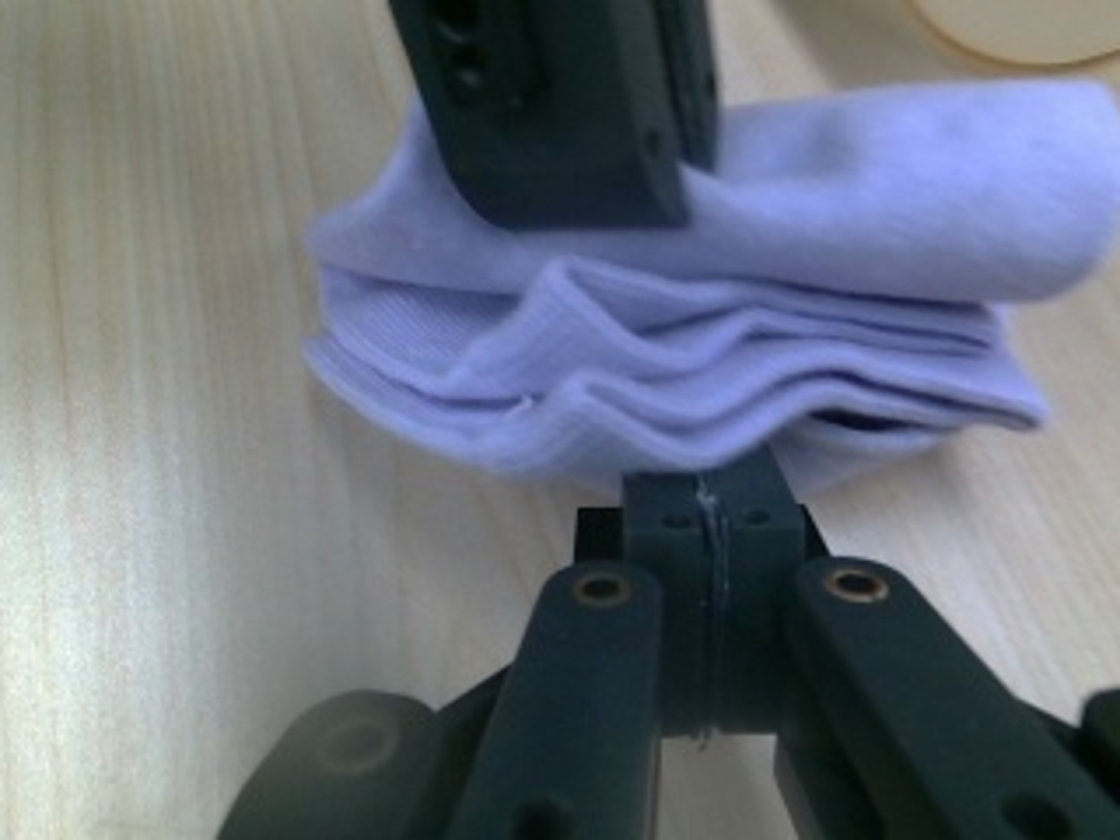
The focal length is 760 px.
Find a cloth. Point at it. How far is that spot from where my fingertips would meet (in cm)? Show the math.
Where the fingertips would meet: at (675, 463), depth ~ 11.2 cm
Cloth: at (572, 355), depth ~ 8.6 cm
Ahead = object depth - fingertip depth = 8.6 - 11.2 = -2.6 cm
Right of the fingertips ~ -1.4 cm
Down from the fingertips ~ -1.4 cm
Distance = sqrt(ahead**2 + right**2 + down**2) = sqrt((-2.6)**2 + (-1.4)**2 + (-1.4)**2) = 3.3 cm
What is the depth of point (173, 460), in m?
0.122
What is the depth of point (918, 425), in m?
0.098
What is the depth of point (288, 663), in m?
0.107
